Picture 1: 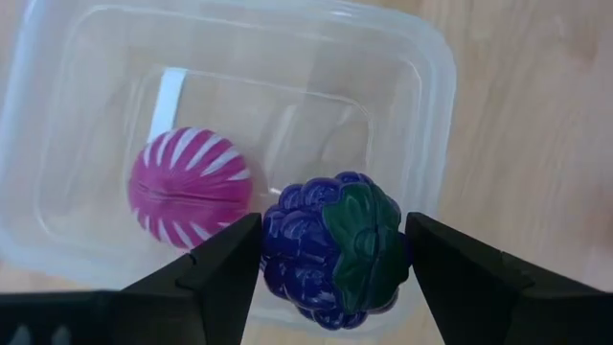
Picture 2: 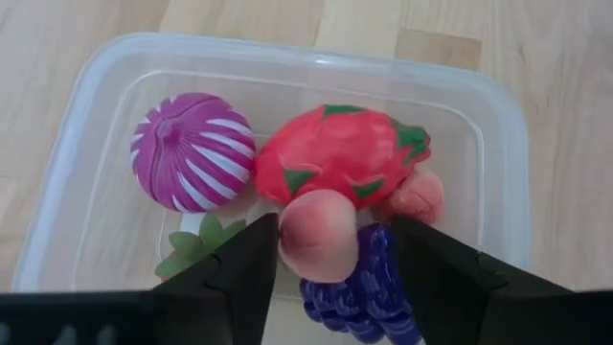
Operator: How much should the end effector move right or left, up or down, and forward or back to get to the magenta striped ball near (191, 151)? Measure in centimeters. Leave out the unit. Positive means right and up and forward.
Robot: -5.7, 2.2, 2.4
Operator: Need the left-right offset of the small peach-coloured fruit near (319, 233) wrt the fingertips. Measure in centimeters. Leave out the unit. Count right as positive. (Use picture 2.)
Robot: -0.7
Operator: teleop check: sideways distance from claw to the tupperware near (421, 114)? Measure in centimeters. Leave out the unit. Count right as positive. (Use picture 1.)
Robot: 5.0
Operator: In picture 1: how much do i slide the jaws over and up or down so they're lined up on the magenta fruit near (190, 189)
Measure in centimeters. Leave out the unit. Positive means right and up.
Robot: -6.4, 0.1
